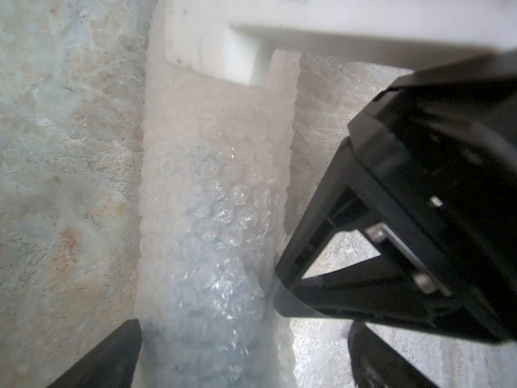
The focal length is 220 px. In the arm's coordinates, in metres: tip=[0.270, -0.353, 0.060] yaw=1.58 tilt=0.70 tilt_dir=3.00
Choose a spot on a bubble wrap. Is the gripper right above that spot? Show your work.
Bubble wrap: pixel (217, 127)
Where the gripper would land: (238, 299)
Gap right in the picture ≈ -0.015 m
Gap up in the picture ≈ 0.080 m
Picture right, in the arm's axes = (cos(yaw), sin(yaw)) = (cos(1.58), sin(1.58)) = (-0.009, 1.000)
Picture up, in the arm's axes = (-sin(yaw), cos(yaw)) = (-1.000, -0.009)
Move = gap right · picture right + gap up · picture up = -0.015 · (-0.009, 1.000) + 0.080 · (-1.000, -0.009) = (-0.080, -0.016) m
New position = tip + move = (0.270, -0.353) + (-0.080, -0.016) = (0.190, -0.369) m
Length of the move = √((-0.080)² + (-0.016)²) = 0.082 m
Lined up (within 0.02 m)? 0.082 ≥ 0.02, so no
